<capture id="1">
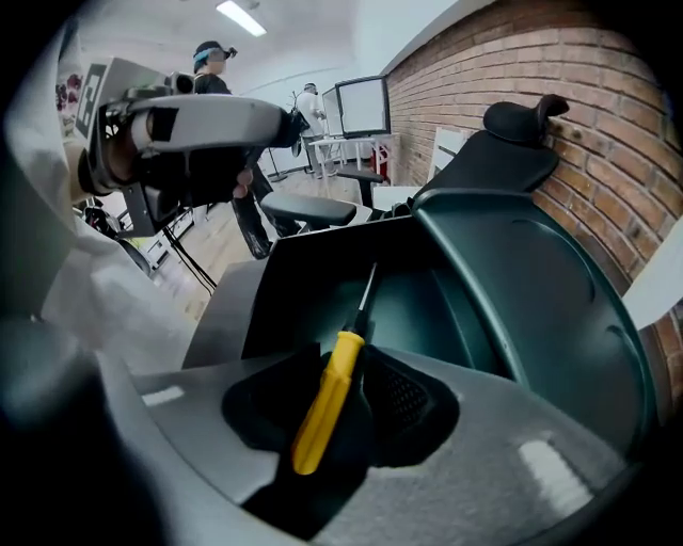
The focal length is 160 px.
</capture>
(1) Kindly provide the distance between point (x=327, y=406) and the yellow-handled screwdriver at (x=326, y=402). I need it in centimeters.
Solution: ~0.3 centimeters
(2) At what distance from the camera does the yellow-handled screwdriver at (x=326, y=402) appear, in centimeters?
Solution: ~8.2 centimeters
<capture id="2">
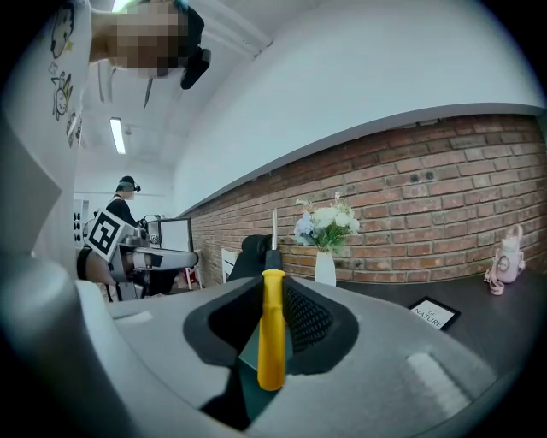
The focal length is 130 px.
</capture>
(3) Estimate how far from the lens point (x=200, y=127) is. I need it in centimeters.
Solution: ~159.7 centimeters
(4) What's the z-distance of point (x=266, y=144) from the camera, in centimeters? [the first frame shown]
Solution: ~7.1 centimeters
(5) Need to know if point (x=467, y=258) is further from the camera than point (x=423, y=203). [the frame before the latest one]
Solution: No
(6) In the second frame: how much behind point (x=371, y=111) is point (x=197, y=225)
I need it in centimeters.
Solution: ~160.3 centimeters
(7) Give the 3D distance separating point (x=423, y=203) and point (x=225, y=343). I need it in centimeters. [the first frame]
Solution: ~21.0 centimeters
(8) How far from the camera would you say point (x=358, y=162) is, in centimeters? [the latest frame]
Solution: ~50.9 centimeters
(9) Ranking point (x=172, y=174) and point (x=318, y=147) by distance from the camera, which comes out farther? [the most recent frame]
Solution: Point (x=172, y=174)
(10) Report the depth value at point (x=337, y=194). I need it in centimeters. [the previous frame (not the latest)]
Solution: ~215.9 centimeters
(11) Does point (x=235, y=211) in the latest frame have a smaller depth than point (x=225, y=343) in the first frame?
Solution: No
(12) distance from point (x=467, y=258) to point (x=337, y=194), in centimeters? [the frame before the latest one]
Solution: ~232.4 centimeters
